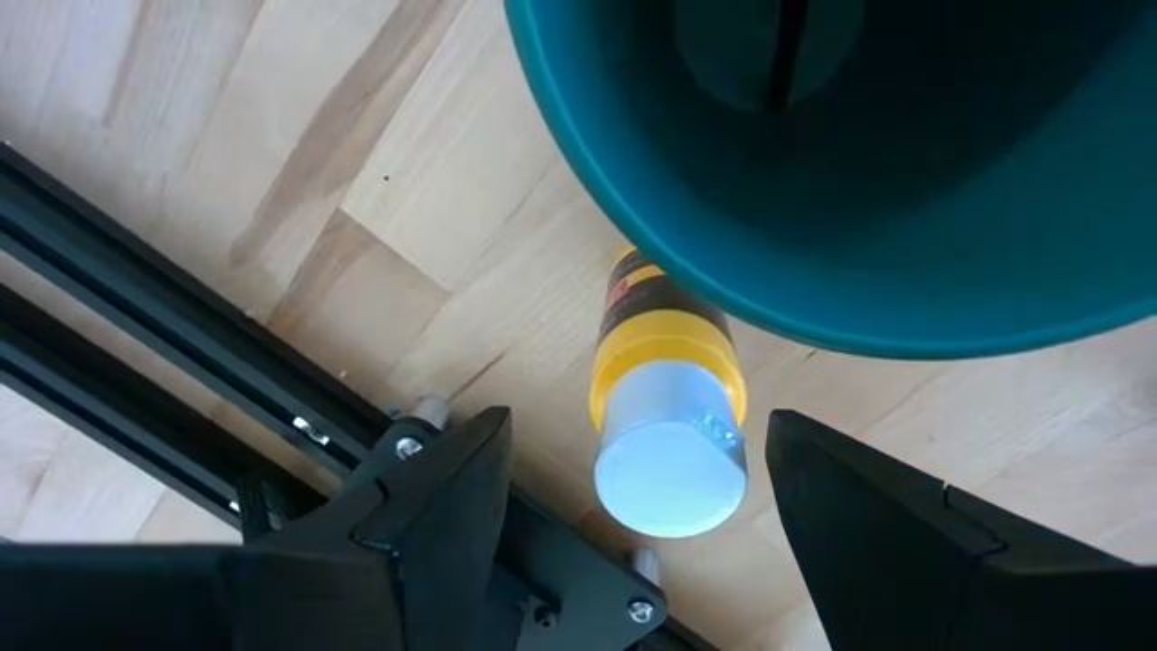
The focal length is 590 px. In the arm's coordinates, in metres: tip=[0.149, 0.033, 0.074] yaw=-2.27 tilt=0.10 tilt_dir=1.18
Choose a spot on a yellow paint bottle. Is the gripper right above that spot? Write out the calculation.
Yellow paint bottle: at (669, 389)
Going straight down, the gripper lands at: (638, 433)
Offset right in the image ≈ 0.006 m
Offset up in the image ≈ 0.008 m
Image right, in the arm's axes = (cos(yaw), sin(yaw)) = (cos(-2.27), sin(-2.27)) = (-0.644, -0.765)
Image up, in the arm's axes = (-sin(yaw), cos(yaw)) = (0.765, -0.644)
Move = offset right × image right + offset up × image up = 0.006 × (-0.644, -0.765) + 0.008 × (0.765, -0.644) = (0.002, -0.010) m
Goal = tip + move = (0.149, 0.033) + (0.002, -0.010) = (0.151, 0.023) m
Distance to move = √(0.002² + (-0.010)²) = 0.010 m
Lined up (within 0.02 m)? 0.010 < 0.02, so yes
